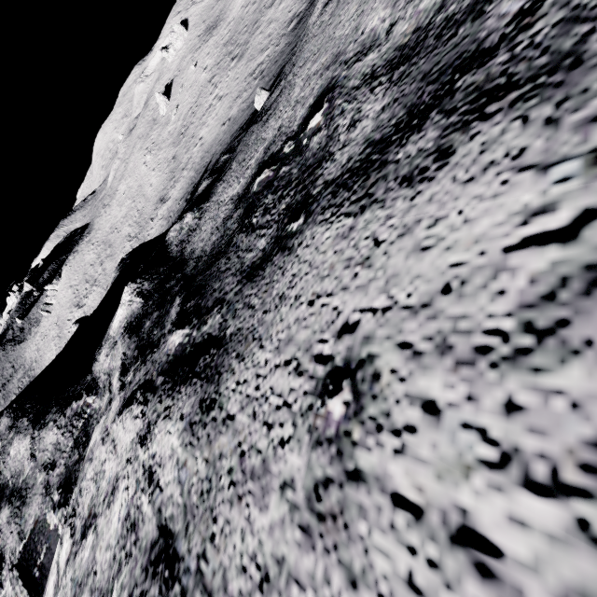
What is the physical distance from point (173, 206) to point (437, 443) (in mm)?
35971

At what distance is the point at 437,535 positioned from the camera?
508 millimetres

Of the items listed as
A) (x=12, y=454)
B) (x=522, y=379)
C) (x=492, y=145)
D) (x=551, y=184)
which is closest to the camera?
(x=522, y=379)

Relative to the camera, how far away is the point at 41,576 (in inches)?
103

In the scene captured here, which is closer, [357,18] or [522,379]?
[522,379]

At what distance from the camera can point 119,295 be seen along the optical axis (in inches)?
227

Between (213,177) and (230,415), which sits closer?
(230,415)

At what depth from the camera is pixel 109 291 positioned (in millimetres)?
6879

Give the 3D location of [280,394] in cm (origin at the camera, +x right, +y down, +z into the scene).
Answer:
(-6, 32, 100)

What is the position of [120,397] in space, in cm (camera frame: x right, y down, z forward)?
(-136, 76, 229)

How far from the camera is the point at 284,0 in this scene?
2612cm

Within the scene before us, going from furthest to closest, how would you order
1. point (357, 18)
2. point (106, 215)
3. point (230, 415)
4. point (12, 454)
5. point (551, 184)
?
point (106, 215)
point (12, 454)
point (357, 18)
point (230, 415)
point (551, 184)

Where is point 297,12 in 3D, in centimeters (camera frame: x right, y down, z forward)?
(-11, -2195, 2292)

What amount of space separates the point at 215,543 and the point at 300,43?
4576 mm

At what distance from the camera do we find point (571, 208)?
21.5 inches

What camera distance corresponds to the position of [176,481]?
1.25m

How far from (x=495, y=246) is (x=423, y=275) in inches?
6.5

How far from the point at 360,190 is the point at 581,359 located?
0.89 m

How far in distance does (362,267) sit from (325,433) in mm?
497

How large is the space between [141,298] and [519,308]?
369 cm

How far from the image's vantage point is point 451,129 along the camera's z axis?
0.90 meters

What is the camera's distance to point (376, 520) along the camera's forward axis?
599mm

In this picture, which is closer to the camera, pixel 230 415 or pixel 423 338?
pixel 423 338
